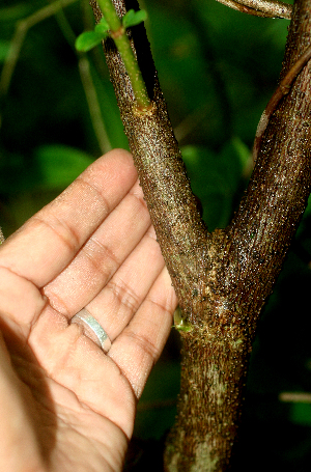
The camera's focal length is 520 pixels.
wondering how long the silver ring seen at x=92, y=329 is
[cm] Answer in a sentence. I'd put the silver ring seen at x=92, y=329 at 2.0 cm.
Please report the distance between the lens and the silver ring seen at x=92, y=329. [cm] Tell me briefly. Close to 21.6 cm.
